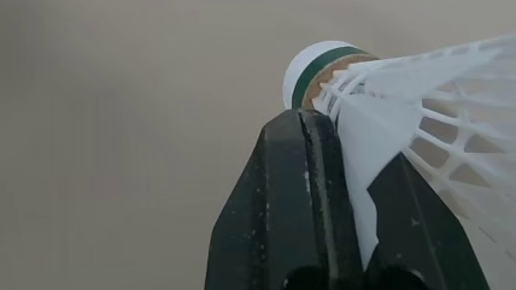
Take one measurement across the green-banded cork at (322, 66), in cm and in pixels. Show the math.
Actual span: about 2.3 cm
Edges: (283, 98), (352, 44)
Span in the image = sqrt((352 - 283)^2 + (98 - 44)^2) = 88 px
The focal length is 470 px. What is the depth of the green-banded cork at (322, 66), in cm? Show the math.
Depth = focal length * actual span / span in the image = 470 * 2.3 / 88 = 12.3 cm
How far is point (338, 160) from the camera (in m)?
0.071
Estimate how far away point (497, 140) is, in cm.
10.1
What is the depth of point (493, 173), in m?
0.104
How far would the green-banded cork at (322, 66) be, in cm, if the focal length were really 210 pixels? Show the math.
Depth = focal length * actual span / span in the image = 210 * 2.3 / 88 = 5.5 cm
